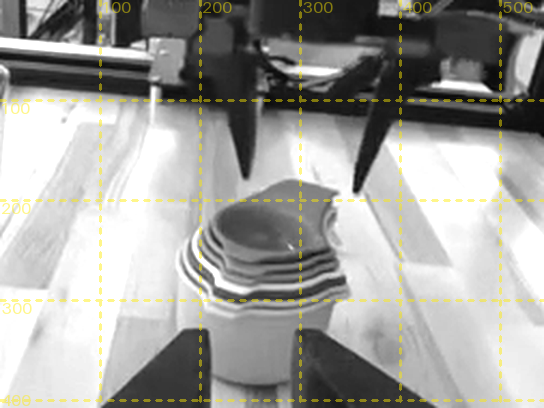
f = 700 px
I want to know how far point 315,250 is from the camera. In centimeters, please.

34.2 cm

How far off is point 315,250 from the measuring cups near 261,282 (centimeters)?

3.5 cm

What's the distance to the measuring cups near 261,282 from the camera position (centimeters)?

32.3 cm

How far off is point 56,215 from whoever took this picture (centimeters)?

48.4 cm

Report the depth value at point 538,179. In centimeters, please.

67.3 cm

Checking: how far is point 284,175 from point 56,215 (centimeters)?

20.4 cm

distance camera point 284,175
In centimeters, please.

60.3 cm

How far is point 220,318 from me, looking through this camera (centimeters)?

32.0 cm

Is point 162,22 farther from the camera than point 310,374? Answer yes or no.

yes

